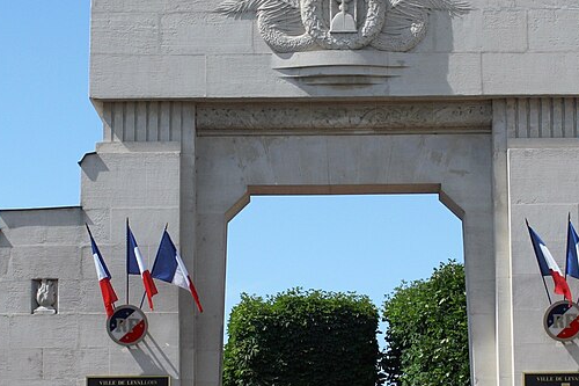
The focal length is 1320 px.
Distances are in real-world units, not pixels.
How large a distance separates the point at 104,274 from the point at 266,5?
512 centimetres

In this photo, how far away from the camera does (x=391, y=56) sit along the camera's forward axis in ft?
70.8

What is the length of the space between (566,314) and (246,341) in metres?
24.9

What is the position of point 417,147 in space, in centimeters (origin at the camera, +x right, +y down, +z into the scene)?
(214, -75, 2202)

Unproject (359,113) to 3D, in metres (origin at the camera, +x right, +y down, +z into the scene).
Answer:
(1.17, -1.32, 21.94)

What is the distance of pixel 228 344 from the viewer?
46.9m

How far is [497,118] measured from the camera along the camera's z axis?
21.7 m

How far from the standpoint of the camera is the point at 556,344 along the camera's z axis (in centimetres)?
2083

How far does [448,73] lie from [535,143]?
1821 mm

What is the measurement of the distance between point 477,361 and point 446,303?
2005 cm

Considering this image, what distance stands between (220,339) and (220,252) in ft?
4.77

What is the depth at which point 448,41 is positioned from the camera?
21.6 m

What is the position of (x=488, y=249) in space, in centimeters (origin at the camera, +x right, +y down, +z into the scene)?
(330, 94, 2177)

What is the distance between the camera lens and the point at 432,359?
4144 cm

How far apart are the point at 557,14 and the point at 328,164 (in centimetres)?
449

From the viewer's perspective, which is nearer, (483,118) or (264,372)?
(483,118)

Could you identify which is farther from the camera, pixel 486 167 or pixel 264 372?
pixel 264 372

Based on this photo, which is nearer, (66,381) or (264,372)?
(66,381)

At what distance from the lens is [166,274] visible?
817 inches

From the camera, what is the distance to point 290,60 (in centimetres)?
2170

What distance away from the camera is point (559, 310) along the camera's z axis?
20.8 metres
